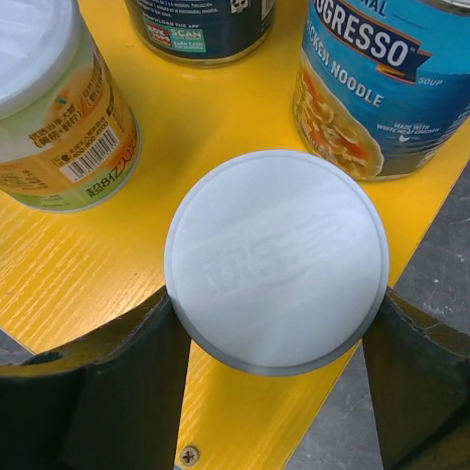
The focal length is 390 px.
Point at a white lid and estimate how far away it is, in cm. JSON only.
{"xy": [277, 259], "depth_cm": 11.1}
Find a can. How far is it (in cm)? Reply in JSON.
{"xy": [396, 72], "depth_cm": 12.8}
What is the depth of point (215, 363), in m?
0.177
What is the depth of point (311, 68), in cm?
16.1
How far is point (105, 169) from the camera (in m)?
0.177
